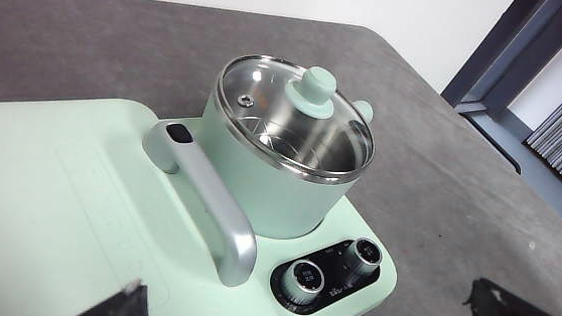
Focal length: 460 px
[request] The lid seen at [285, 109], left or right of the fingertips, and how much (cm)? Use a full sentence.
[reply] The off-center distance of the lid seen at [285, 109] from the gripper centerline is 2.3cm left.
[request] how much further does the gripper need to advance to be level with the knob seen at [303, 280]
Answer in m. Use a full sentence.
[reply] Counting only the direction the gripper points, the knob seen at [303, 280] is ahead of the jaw tips by 0.233m.
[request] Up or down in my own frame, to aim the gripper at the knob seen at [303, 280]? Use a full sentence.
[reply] In the tool frame, pointing straight at the knob seen at [303, 280] requires the gripper to move down.
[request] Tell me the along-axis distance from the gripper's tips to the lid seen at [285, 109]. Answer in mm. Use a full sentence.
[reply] Only counting the approach direction, the lid seen at [285, 109] is forward of the fingertip plane by 304mm.
